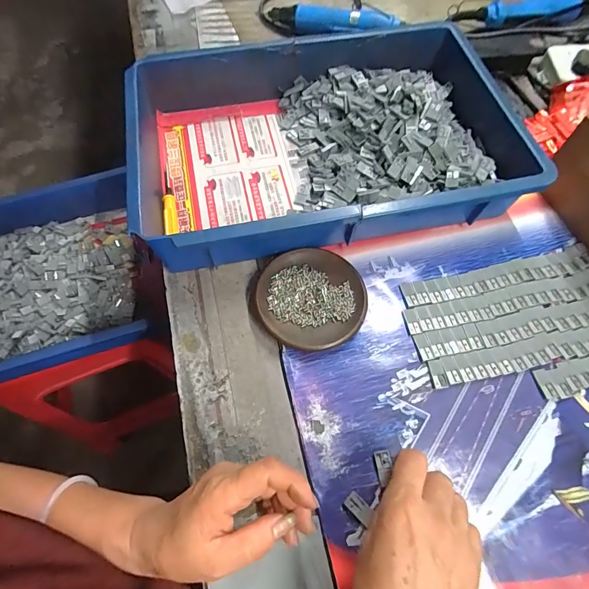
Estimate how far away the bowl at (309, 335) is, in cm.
38.6
